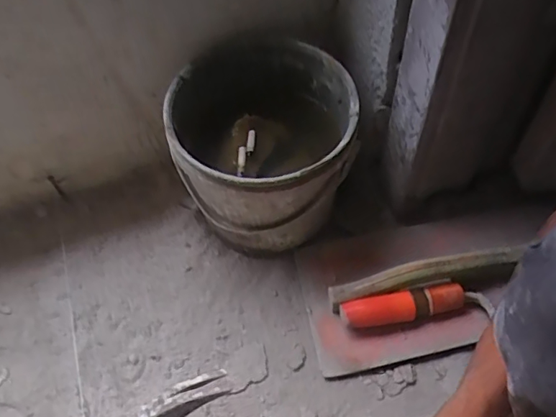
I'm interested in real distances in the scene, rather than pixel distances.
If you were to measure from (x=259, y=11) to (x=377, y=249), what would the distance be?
0.32 meters

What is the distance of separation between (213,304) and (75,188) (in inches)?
10.10

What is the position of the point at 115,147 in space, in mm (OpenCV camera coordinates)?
(-213, -81, 657)

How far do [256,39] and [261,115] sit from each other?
8.6 cm

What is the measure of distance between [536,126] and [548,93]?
47mm

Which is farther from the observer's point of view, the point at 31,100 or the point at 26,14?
the point at 31,100

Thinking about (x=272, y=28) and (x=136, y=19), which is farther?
(x=272, y=28)

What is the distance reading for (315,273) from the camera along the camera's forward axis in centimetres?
61.1

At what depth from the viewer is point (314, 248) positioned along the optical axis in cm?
62.8

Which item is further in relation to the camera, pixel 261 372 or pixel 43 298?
pixel 43 298

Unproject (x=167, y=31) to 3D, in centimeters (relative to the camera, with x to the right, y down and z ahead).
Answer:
(-12.4, -19.8, 55.9)

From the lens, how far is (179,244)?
64.3 centimetres

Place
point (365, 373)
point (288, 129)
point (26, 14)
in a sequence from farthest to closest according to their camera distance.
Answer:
point (288, 129) → point (365, 373) → point (26, 14)

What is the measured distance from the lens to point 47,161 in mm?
641

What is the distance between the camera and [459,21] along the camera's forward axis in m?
0.41

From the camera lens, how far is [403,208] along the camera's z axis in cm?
62.8

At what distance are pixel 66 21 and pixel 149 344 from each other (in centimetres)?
35.4

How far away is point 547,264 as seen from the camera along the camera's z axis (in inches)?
8.85

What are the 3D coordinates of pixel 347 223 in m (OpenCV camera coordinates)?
(0.090, 0.019, 0.645)

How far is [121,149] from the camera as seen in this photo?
0.66 m

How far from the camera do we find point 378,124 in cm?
60.0

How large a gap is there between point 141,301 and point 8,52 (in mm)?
307

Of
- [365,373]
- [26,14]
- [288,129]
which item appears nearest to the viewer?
[26,14]
